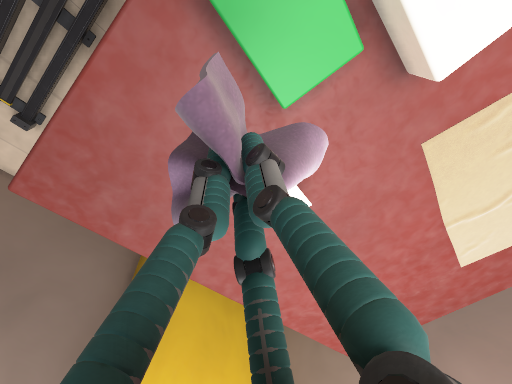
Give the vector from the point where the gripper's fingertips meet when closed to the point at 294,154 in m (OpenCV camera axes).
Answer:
(0.038, -0.006, 0.004)

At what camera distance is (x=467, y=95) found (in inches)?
20.05

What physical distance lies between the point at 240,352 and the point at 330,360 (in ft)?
1.722

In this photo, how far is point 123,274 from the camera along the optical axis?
143.0cm

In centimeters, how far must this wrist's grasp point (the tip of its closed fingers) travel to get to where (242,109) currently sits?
4.0

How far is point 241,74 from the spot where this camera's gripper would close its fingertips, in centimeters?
34.4

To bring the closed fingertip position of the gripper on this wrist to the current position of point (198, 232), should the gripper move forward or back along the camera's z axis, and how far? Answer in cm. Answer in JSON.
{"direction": "back", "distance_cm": 7.1}

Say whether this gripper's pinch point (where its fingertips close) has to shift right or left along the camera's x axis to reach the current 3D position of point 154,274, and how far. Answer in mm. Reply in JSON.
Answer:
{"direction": "left", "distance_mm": 19}

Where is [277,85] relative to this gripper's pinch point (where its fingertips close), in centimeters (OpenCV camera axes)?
(4.8, -16.1, 25.2)

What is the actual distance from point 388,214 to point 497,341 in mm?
871

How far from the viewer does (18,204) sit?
124.2 centimetres

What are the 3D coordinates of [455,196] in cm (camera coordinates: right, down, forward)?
(54.3, 1.2, 66.9)

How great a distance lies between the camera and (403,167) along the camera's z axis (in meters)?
0.599

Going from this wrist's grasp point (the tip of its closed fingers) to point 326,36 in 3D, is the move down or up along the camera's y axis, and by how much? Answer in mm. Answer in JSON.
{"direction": "up", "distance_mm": 222}

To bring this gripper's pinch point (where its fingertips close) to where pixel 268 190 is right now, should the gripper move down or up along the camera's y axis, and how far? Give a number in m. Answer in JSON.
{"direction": "down", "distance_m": 0.020}

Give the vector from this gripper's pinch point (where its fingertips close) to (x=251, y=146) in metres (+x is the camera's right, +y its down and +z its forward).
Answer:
(0.009, -0.007, -0.019)

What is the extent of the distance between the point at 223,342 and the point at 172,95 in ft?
4.746

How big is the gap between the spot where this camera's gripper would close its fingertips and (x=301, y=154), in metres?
0.045

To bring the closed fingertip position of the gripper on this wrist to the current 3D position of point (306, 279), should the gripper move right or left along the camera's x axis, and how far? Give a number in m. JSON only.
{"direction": "right", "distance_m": 0.025}

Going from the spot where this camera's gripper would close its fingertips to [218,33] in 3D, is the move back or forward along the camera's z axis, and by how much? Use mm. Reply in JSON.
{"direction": "forward", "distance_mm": 244}
